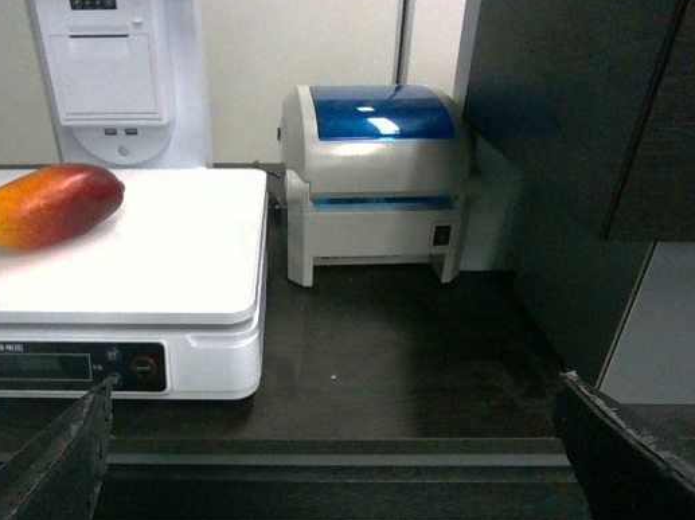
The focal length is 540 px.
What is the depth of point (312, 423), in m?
0.39
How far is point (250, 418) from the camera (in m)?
0.39
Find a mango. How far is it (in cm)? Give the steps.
Pixel: (46, 206)
Endpoints: (31, 173), (61, 244)
Size in the image = √((61 - 31)² + (244 - 173)²) = 77 px
Real size ≈ 5.8 cm
Distance = focal length × real size / size in the image = 540 × 5.8 / 77 = 40.7 cm
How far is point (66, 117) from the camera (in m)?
0.61
